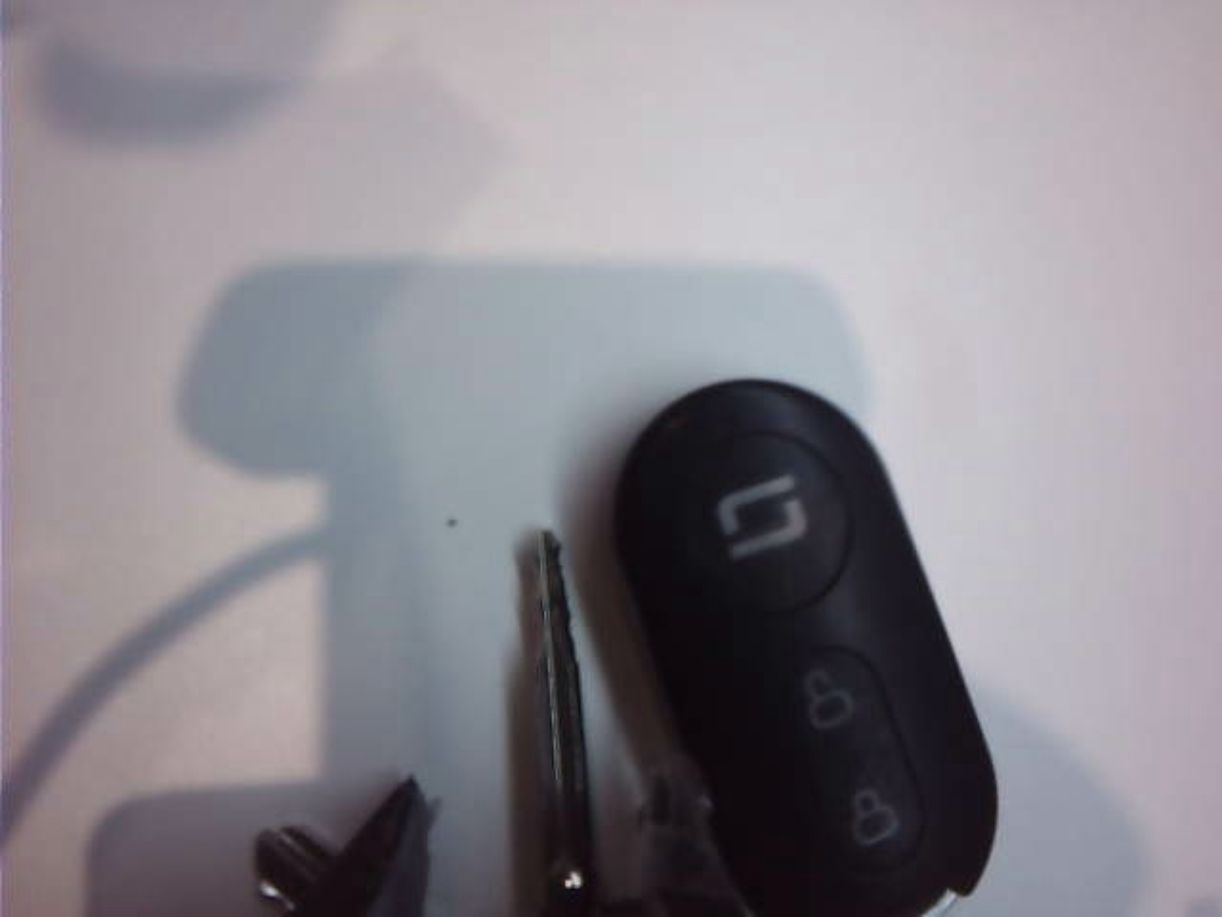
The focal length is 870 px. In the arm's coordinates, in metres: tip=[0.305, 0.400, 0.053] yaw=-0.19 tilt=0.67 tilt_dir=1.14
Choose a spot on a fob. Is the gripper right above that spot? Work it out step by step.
Fob: pixel (802, 633)
Spot straight below the gripper: (534, 773)
Offset right in the image ~ 0.027 m
Offset up in the image ~ 0.017 m
Image right, in the arm's axes = (cos(yaw), sin(yaw)) = (cos(-0.19), sin(-0.19)) = (0.982, -0.189)
Image up, in the arm's axes = (-sin(yaw), cos(yaw)) = (0.189, 0.982)
Move = offset right * image right + offset up * image up = 0.027 * (0.982, -0.189) + 0.017 * (0.189, 0.982) = (0.030, 0.012) m
Goal = tip + move = (0.305, 0.400) + (0.030, 0.012) = (0.335, 0.412) m
Length of the move = sqrt(0.030**2 + 0.012**2) = 0.032 m
Lined up (within 0.02 m)? 0.032 >= 0.02, so no
